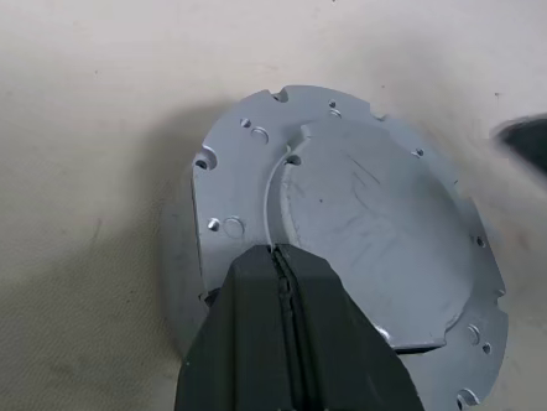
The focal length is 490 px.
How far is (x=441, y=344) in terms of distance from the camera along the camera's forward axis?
11.6 centimetres

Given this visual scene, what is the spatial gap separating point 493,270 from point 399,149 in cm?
4.2

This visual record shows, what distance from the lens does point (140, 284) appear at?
11.7 centimetres

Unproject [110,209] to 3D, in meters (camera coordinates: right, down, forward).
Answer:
(-0.042, 0.001, 0.122)

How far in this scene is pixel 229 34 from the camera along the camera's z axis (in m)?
0.175

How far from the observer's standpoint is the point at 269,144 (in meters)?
0.121

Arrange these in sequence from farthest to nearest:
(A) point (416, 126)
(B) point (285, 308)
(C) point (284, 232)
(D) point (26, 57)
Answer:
(A) point (416, 126), (D) point (26, 57), (C) point (284, 232), (B) point (285, 308)

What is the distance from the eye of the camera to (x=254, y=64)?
17.4 cm

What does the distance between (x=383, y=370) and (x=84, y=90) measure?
0.111 metres

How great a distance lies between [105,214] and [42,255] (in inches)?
0.74

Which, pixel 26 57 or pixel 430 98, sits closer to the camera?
pixel 26 57

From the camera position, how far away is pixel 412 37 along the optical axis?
23.8 cm

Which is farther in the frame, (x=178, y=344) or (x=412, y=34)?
(x=412, y=34)

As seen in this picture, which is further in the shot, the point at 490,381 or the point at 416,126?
the point at 416,126

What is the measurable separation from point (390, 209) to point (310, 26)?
0.346 ft

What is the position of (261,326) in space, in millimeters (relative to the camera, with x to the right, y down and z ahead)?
(-2, 17, 67)

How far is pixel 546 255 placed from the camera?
0.695ft

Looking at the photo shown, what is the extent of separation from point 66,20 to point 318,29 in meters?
0.103

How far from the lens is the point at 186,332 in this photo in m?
0.110

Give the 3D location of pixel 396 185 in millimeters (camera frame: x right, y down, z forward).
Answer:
(32, -5, 133)

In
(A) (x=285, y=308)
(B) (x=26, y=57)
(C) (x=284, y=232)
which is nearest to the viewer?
(A) (x=285, y=308)

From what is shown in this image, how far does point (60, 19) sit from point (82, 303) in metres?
0.087

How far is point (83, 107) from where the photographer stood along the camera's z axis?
13.1cm
